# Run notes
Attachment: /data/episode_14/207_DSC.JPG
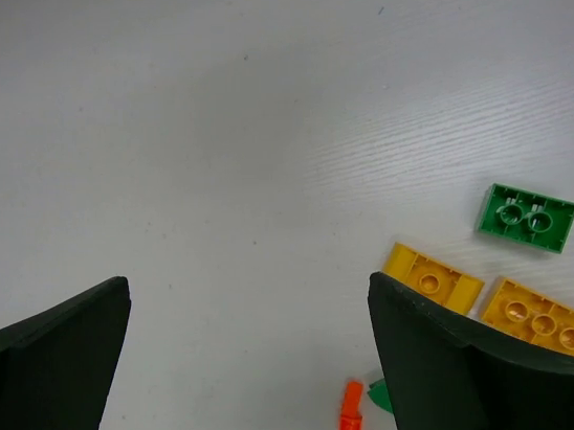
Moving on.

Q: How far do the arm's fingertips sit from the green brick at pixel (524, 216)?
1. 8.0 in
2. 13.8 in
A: 1
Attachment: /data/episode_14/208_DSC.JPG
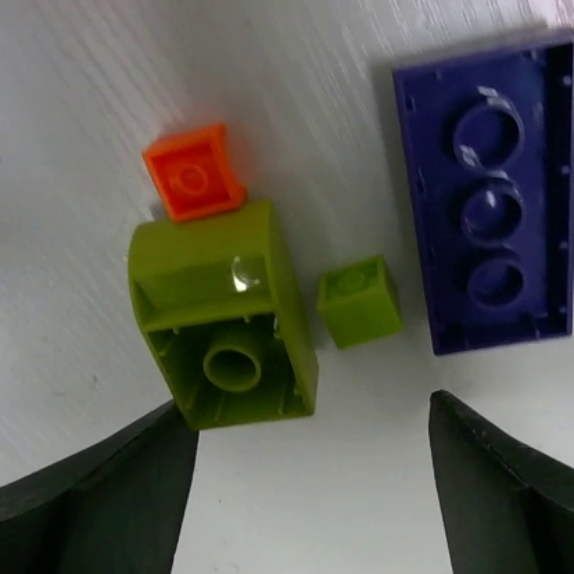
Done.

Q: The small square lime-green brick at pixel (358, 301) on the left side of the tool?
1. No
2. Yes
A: 1
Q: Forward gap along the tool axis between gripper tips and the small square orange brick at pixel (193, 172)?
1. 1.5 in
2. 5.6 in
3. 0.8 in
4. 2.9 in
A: 3
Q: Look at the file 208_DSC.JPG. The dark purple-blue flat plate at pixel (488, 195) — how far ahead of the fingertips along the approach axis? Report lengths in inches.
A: 0.4 in.
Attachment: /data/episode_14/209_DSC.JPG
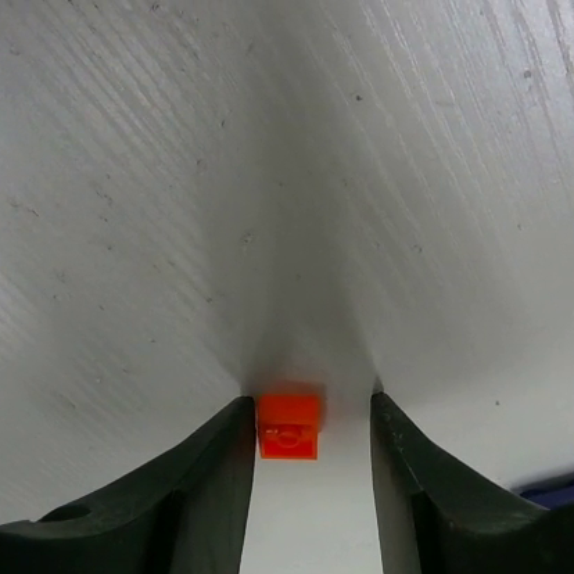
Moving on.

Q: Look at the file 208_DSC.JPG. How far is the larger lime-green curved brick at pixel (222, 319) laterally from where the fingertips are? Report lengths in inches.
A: Left by 0.8 in.
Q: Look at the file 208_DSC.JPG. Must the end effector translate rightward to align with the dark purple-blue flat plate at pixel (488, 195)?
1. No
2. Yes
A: 2
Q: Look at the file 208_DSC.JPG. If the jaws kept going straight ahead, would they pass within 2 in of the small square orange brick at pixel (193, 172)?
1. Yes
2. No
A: 2
